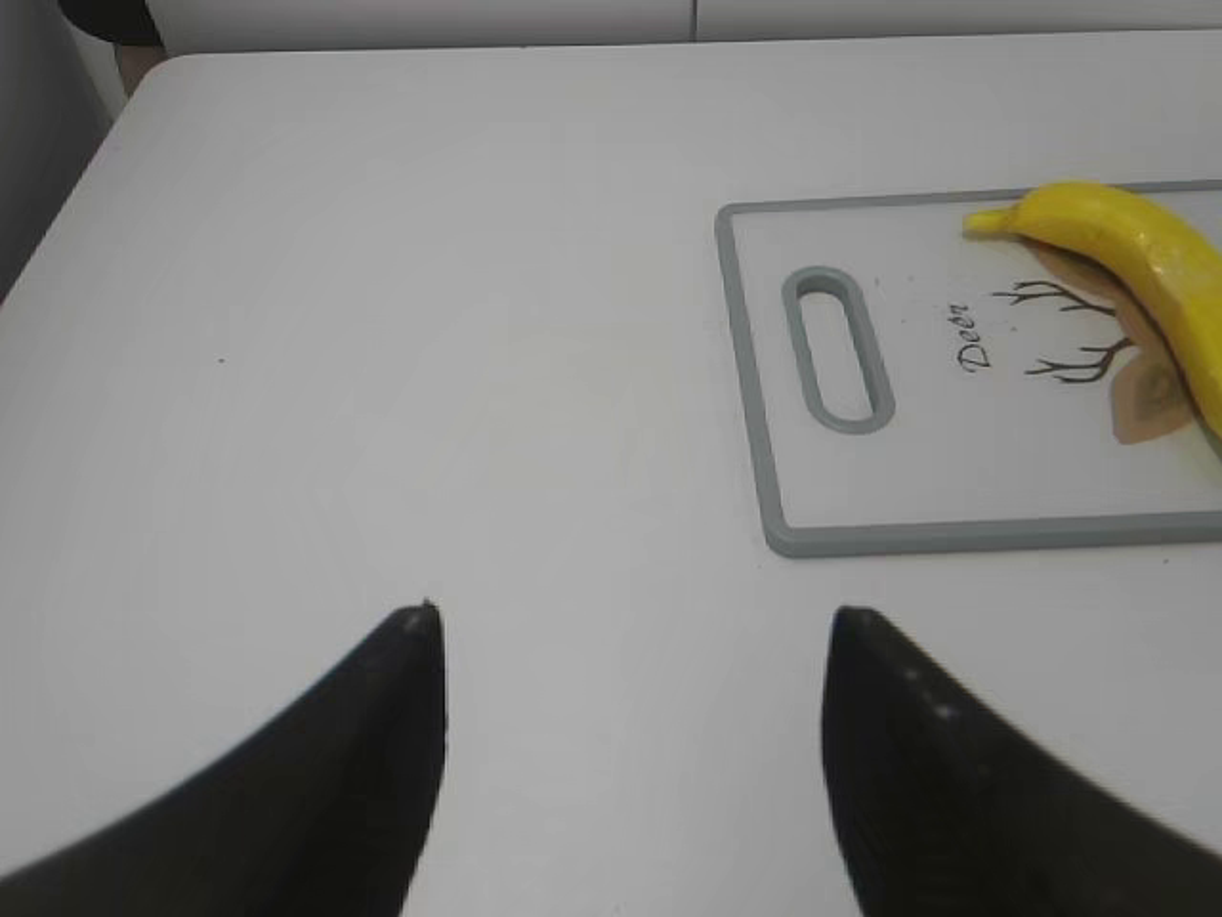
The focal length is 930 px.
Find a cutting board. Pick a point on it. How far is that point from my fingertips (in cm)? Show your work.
Where the fingertips would meet: at (633, 684), depth ~ 12.0 cm
Cutting board: at (951, 392), depth ~ 43.3 cm
Forward = object depth - fingertip depth = 43.3 - 12.0 = 31.3 cm
Right of the fingertips ~ 15.2 cm
Down from the fingertips ~ -5.0 cm
Straight-line distance = sqrt(forward**2 + right**2 + down**2) = sqrt(31.3**2 + 15.2**2 + (-5.0)**2) = 35.2 cm
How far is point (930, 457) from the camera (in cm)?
41.1
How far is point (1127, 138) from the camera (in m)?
0.56
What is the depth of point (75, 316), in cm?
49.0
